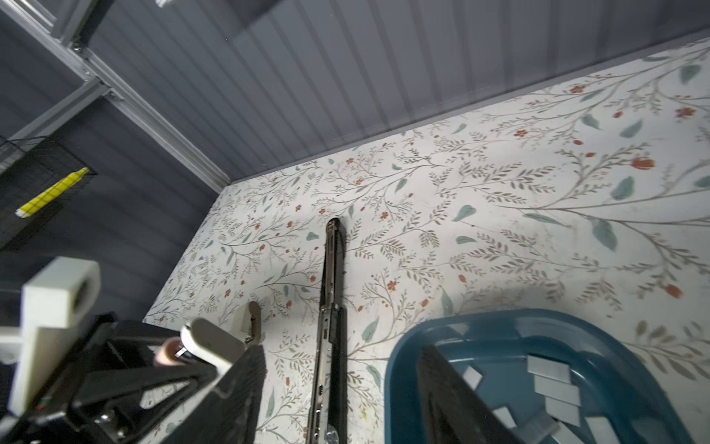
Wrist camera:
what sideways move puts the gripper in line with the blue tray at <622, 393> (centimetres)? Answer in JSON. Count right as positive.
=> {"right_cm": 18.9}
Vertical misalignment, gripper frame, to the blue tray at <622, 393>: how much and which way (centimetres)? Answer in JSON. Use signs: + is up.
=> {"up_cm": -8.6}
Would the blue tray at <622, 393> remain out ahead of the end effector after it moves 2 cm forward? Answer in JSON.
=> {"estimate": true}
